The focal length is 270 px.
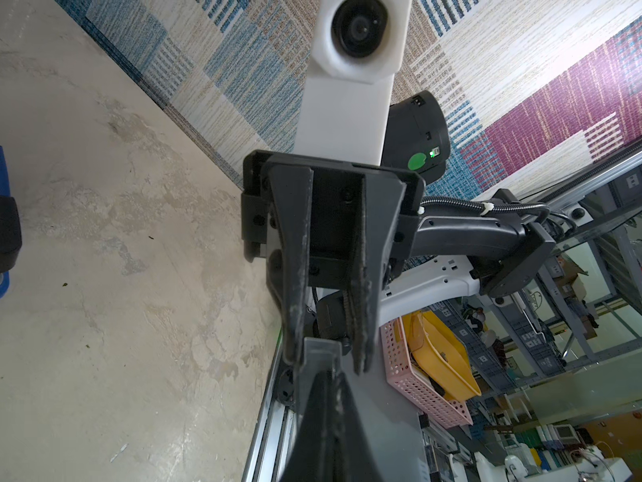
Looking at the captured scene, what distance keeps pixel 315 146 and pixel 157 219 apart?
0.382 metres

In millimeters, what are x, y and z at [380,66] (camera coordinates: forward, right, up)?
(104, 24, 65)

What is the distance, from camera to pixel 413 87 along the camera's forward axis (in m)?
0.549

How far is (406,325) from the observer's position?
791 millimetres

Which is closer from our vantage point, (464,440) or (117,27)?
(117,27)

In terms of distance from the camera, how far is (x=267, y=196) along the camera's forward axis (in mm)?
142

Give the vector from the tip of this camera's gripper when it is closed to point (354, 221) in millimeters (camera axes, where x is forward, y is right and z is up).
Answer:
(53, 16, 58)

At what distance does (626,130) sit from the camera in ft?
1.802

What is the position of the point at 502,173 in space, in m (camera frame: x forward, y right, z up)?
(0.625, 0.435, 0.152)

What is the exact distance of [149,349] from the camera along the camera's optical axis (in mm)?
333

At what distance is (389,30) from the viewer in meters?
0.098

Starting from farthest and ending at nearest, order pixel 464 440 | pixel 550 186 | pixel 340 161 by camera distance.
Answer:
1. pixel 464 440
2. pixel 550 186
3. pixel 340 161

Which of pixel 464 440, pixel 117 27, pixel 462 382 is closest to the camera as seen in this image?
pixel 117 27

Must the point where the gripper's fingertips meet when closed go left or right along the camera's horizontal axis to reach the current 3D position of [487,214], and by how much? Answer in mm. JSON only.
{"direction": "right", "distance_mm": 221}

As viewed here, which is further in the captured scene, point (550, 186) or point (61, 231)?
point (550, 186)

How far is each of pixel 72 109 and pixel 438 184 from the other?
0.708 meters

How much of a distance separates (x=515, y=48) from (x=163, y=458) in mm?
799

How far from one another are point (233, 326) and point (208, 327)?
0.144 ft

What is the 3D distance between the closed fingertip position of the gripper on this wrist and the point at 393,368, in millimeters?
708

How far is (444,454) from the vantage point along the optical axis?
28.63 inches

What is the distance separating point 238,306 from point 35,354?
24.1 cm

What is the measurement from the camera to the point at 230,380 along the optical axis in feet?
1.291

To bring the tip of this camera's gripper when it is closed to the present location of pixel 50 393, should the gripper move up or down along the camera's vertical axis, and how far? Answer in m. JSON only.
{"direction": "down", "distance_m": 0.081}

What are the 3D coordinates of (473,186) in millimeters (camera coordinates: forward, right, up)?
(649, 376, 127)

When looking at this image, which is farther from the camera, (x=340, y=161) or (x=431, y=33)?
(x=431, y=33)

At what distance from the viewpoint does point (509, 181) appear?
0.633m

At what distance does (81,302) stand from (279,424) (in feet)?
0.984
